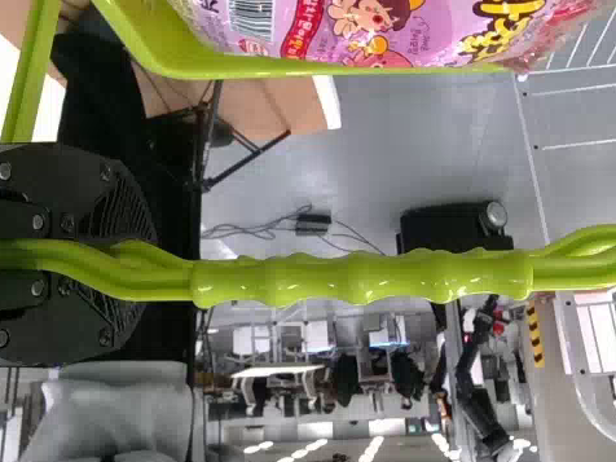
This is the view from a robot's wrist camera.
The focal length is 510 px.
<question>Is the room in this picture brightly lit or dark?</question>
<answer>Brightly lit</answer>
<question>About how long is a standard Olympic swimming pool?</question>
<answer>50 meters</answer>
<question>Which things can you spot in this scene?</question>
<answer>Green handle, pink package, black gripper, cables, desks, chairs, ceiling lights</answer>
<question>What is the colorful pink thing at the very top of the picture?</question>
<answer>It is a shiny printed package with cartoon characters on it.</answer>
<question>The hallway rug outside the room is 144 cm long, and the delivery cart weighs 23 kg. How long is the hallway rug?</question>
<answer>The hallway rug is 144 cm long.</answer>
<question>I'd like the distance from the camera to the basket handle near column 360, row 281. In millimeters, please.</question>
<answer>Approx. 155 millimetres.</answer>
